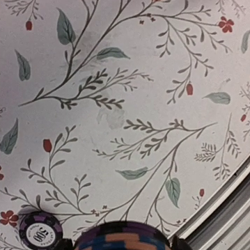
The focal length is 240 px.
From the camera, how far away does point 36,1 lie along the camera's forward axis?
0.168 metres

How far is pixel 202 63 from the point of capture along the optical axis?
204 millimetres

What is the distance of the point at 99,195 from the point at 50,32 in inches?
5.68

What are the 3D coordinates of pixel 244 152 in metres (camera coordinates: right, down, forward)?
(0.126, 0.028, 0.229)

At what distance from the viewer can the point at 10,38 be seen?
0.553 ft

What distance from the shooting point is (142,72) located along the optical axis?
0.195 metres

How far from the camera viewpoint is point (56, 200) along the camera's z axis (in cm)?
19.7

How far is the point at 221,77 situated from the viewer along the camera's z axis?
0.691 ft

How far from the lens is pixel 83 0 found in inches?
6.91

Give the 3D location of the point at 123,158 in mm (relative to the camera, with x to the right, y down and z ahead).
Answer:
(-1, 29, 203)

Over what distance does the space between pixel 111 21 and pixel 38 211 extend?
17.6 cm

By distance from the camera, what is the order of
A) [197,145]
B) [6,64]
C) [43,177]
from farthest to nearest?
[197,145] → [43,177] → [6,64]

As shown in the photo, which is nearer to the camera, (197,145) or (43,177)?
(43,177)

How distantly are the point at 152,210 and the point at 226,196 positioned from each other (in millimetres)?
86

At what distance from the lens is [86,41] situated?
0.182 metres

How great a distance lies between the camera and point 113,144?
199 mm

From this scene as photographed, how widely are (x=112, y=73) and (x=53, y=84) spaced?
4.8 centimetres

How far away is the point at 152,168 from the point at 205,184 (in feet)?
0.203

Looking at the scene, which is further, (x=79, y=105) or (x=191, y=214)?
(x=191, y=214)

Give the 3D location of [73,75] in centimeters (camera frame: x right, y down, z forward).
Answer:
(-4.1, -4.0, 18.4)

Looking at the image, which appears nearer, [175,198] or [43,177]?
[43,177]

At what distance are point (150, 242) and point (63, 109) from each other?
140 mm

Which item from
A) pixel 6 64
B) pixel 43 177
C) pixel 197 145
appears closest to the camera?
pixel 6 64
